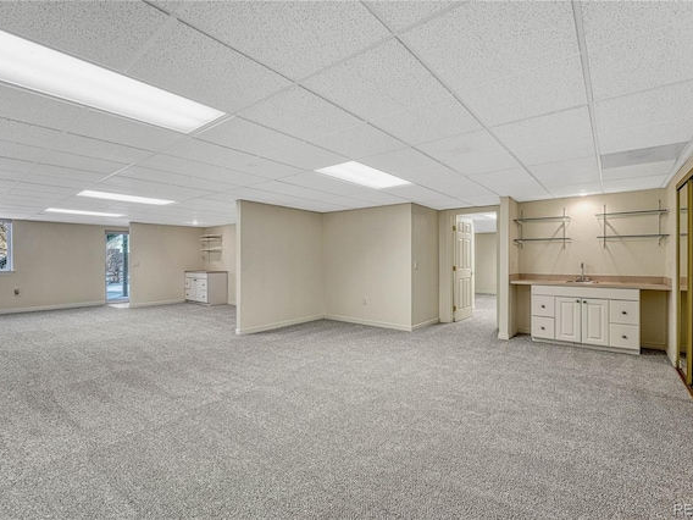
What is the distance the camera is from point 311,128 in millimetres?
2638

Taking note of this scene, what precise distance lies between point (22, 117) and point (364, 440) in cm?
319

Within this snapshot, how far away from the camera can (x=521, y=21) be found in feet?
4.68

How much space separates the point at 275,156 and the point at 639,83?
2.75m

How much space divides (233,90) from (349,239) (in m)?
4.93

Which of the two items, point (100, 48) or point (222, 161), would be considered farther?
point (222, 161)

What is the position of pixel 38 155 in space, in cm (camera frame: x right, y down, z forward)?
(-281, -96, 337)

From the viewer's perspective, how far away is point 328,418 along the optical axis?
2.78 metres

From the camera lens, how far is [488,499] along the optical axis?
5.88ft

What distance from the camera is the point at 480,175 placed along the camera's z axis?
4.02 m

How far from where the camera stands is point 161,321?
729cm

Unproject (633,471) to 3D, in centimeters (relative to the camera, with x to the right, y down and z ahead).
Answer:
(166, 122, 197)

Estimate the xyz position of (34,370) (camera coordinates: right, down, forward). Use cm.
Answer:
(-351, 125, 417)

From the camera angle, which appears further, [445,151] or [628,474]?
[445,151]

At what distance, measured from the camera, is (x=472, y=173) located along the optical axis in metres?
3.97

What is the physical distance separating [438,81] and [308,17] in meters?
0.82

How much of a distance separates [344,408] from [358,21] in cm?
268

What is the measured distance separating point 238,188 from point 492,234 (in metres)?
9.03

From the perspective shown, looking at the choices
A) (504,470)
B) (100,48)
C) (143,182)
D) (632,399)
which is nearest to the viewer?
(100,48)

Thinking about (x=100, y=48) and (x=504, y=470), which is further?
(x=504, y=470)

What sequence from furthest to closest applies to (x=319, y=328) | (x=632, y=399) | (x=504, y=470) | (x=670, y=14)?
(x=319, y=328), (x=632, y=399), (x=504, y=470), (x=670, y=14)

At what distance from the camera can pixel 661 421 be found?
2549 mm

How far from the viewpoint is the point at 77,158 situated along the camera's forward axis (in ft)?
11.3
